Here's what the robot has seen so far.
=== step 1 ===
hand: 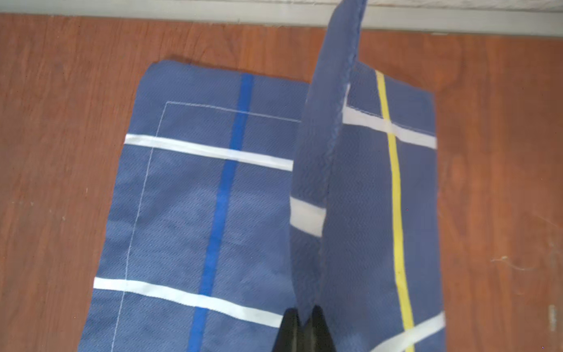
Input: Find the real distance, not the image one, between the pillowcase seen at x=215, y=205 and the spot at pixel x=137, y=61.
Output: About 0.138 meters.
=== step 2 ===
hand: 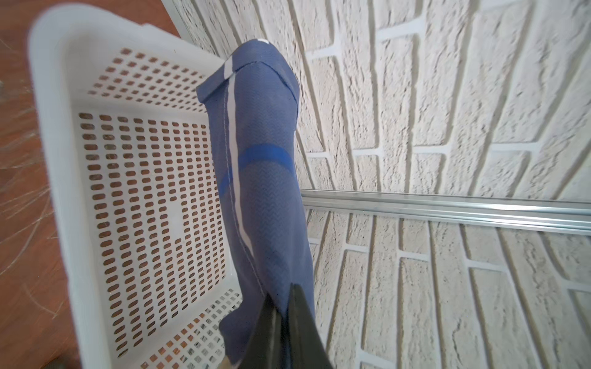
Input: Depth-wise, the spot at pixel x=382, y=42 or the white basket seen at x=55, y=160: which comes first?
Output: The white basket seen at x=55, y=160.
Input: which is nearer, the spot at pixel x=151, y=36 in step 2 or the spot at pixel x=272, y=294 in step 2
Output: The spot at pixel x=272, y=294 in step 2.
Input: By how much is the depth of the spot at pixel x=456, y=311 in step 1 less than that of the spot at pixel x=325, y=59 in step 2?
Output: 0.096 meters.
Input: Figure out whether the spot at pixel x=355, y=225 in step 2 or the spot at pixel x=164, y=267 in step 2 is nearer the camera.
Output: The spot at pixel x=164, y=267 in step 2.
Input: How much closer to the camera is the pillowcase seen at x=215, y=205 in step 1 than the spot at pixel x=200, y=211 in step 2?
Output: 0.098 meters.
